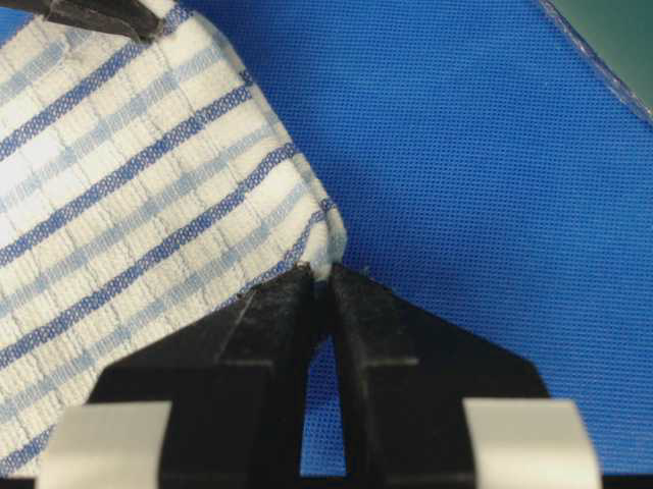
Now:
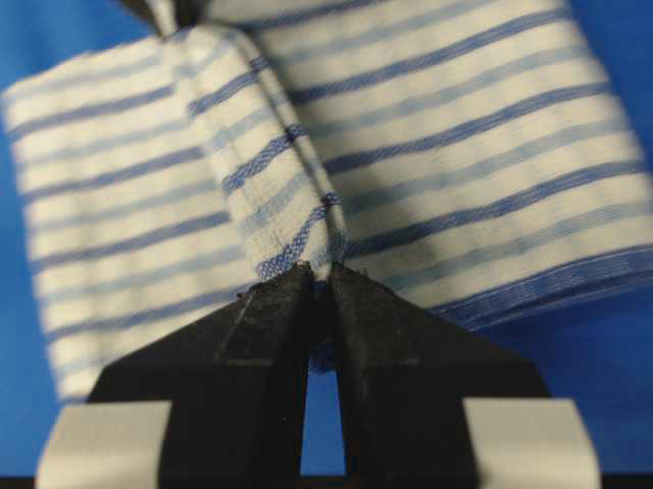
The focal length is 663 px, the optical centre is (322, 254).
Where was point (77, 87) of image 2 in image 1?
out of view
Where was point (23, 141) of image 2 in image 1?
out of view
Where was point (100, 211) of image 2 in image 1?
out of view
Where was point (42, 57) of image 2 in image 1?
out of view
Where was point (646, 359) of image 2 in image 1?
out of view
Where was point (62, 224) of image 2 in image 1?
out of view
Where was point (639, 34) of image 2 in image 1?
out of view
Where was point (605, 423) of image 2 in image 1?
out of view
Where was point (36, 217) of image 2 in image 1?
out of view
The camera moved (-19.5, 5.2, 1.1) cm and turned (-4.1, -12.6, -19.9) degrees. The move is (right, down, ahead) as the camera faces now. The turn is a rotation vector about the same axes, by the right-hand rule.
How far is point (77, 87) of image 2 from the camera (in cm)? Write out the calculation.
Match in image 1: out of view, so can't triangulate
Depth ≈ 24.8 cm
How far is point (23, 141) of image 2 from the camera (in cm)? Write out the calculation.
Match in image 1: out of view, so can't triangulate
Depth ≈ 24.9 cm
